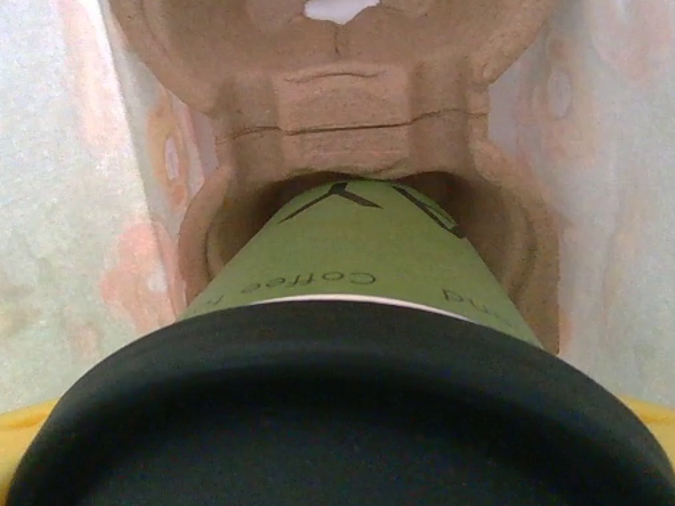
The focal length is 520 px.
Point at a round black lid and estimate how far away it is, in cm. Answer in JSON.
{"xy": [330, 420], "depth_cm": 5.6}
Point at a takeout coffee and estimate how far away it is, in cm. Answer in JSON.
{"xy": [357, 253], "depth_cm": 8.7}
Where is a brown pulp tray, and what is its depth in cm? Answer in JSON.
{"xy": [330, 21], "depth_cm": 16.1}
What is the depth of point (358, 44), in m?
0.155
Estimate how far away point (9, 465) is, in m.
0.066
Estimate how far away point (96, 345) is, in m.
0.212
